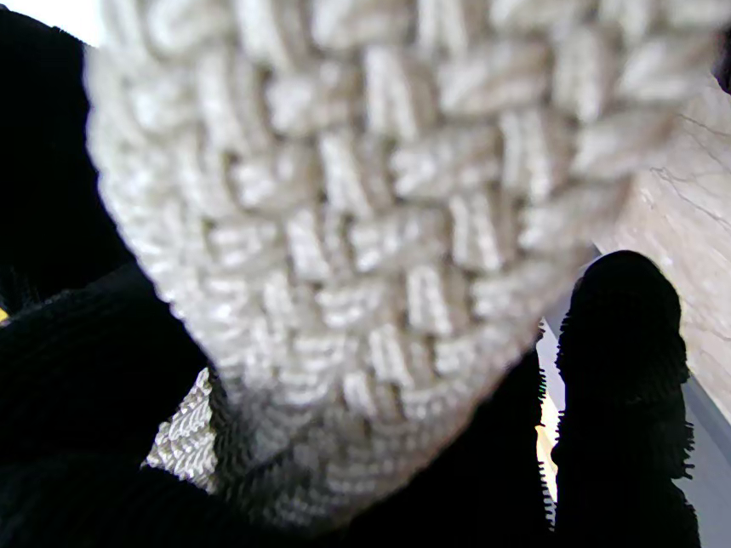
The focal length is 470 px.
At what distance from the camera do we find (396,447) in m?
0.06

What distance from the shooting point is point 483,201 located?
0.166 feet

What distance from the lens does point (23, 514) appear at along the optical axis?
1.79 inches

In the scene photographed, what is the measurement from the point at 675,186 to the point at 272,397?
0.29 m

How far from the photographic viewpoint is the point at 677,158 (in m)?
0.25

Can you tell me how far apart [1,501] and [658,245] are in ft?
1.24

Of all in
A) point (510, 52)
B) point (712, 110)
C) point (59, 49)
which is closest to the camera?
point (510, 52)

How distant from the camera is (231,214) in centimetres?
5.3

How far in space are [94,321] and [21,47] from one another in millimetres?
121

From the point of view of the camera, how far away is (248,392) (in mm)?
64

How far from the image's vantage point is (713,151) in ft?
0.71

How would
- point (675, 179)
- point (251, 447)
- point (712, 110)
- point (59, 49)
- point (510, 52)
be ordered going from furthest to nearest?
point (675, 179)
point (712, 110)
point (59, 49)
point (251, 447)
point (510, 52)

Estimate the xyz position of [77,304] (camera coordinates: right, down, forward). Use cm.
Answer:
(-4.3, 0.5, 7.0)

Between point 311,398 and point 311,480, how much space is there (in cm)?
1.2

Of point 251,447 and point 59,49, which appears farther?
point 59,49

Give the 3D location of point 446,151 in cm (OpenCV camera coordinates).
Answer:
(0.8, -1.3, 4.9)

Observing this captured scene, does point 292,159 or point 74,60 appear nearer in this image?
point 292,159

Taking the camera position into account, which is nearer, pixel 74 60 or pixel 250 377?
pixel 250 377

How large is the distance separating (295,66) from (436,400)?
42mm

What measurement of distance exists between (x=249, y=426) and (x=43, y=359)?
29mm

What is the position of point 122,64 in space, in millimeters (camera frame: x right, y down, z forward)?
(-25, -22, 50)

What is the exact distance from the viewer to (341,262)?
0.178ft

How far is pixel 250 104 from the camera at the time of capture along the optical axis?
4.8 centimetres
